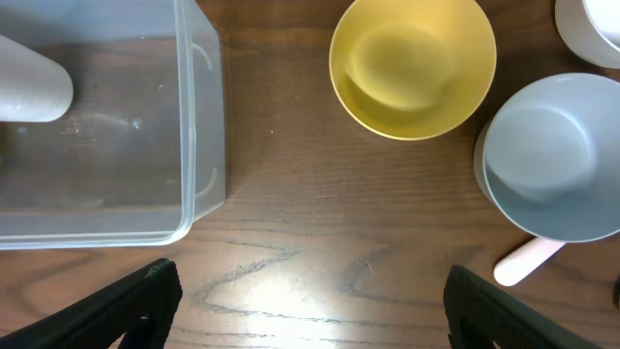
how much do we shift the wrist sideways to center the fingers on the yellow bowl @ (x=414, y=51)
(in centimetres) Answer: right by 9.0
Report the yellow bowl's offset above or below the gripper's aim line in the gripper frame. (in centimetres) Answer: up by 5.4
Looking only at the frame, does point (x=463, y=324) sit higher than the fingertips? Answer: no
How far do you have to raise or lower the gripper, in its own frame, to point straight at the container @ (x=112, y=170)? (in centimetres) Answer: down by 5.0
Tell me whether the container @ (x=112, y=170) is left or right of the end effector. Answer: left
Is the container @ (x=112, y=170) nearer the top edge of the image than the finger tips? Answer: yes
